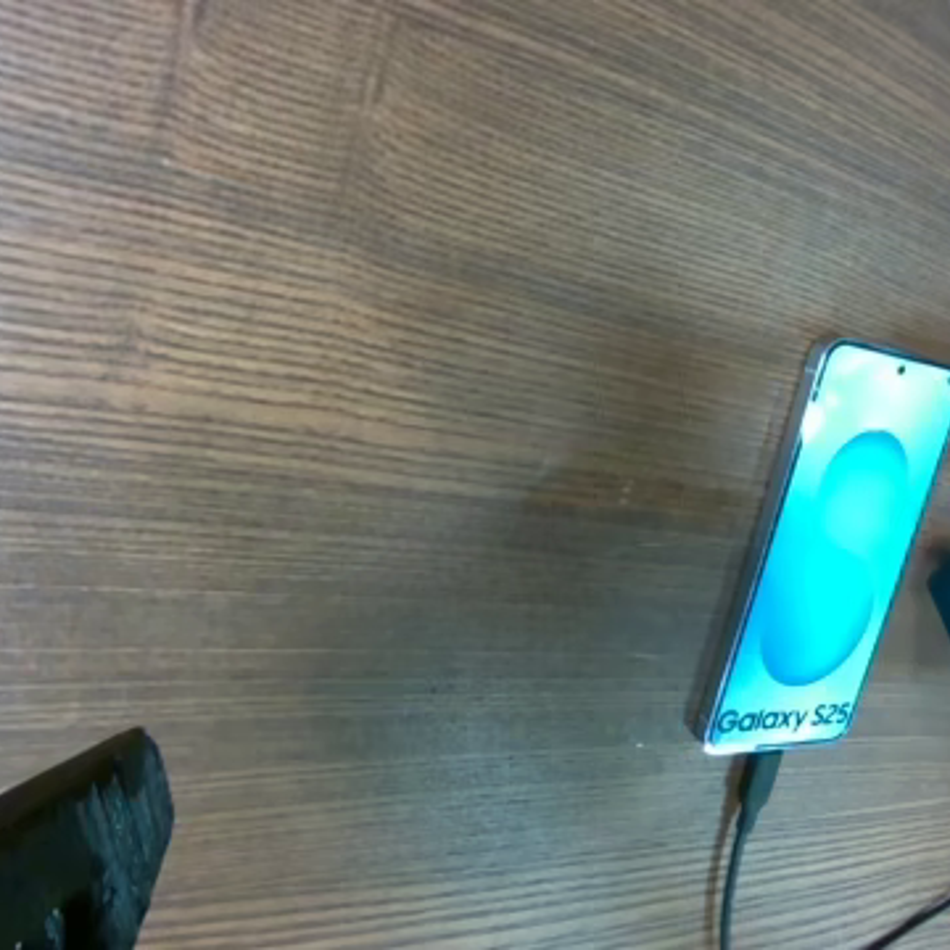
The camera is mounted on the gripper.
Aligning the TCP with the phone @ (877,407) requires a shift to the right.
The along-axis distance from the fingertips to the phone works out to 18.6 cm.
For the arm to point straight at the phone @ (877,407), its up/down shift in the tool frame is 2.8 cm down.
